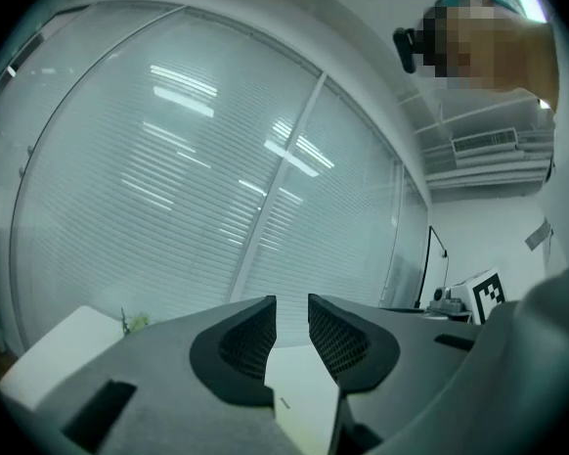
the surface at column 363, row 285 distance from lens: 845 mm
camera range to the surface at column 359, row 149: 827 mm
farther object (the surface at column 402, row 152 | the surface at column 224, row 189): The surface at column 402, row 152
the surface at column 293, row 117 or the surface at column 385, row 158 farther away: The surface at column 385, row 158
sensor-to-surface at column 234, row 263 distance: 502 mm
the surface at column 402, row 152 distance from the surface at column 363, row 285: 1356 mm
